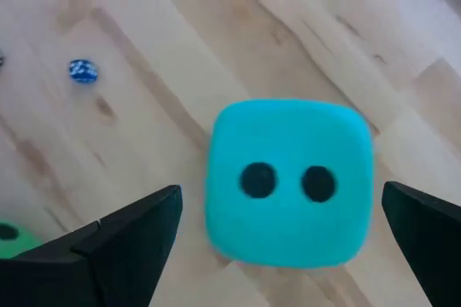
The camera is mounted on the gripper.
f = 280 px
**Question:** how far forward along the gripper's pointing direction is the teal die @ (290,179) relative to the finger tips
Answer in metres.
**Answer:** 0.021

